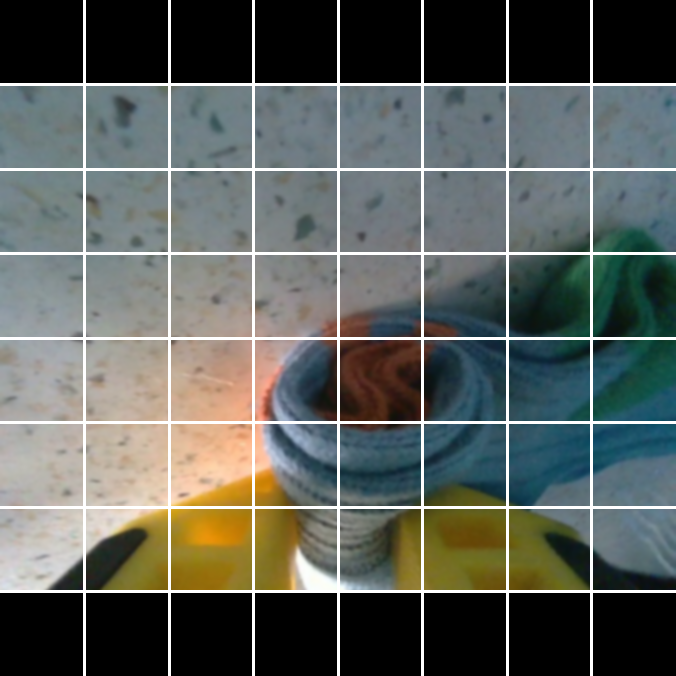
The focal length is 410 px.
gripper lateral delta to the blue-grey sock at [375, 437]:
Right by 5 mm.
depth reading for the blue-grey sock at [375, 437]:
65 mm.
